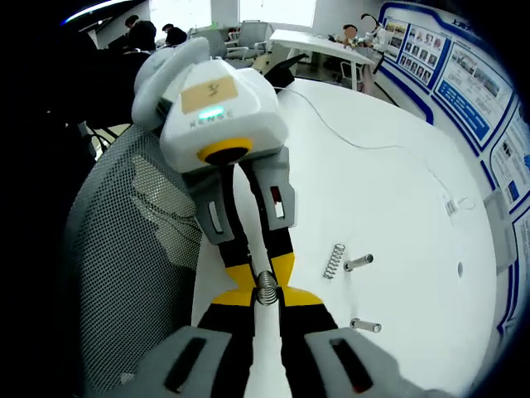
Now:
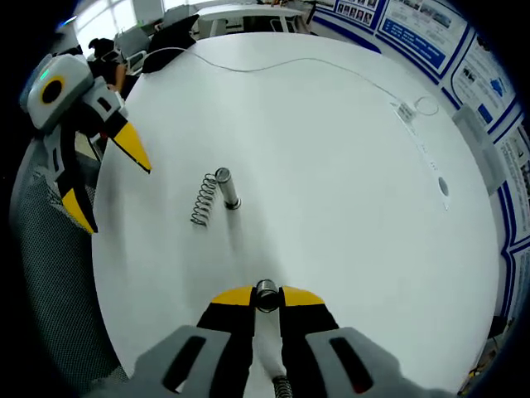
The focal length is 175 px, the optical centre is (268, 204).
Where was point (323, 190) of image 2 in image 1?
[395, 266]
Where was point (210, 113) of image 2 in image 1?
[333, 185]
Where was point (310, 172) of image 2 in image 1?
[391, 253]
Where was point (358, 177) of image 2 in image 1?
[413, 260]
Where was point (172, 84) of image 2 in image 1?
[290, 131]
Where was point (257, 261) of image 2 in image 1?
[356, 306]
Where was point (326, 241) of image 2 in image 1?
[390, 298]
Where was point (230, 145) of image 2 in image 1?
[349, 222]
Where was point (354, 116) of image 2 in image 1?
[418, 211]
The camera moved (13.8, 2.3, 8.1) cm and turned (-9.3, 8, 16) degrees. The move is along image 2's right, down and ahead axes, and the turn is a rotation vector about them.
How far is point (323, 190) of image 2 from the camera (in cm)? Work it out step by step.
Same point in image 1: (395, 266)
Lens distortion: too large to triangulate
Estimated depth ≈ 18.4 cm
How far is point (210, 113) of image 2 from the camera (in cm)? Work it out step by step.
Same point in image 1: (333, 185)
Lens distortion: too large to triangulate
Estimated depth ≈ 21.6 cm
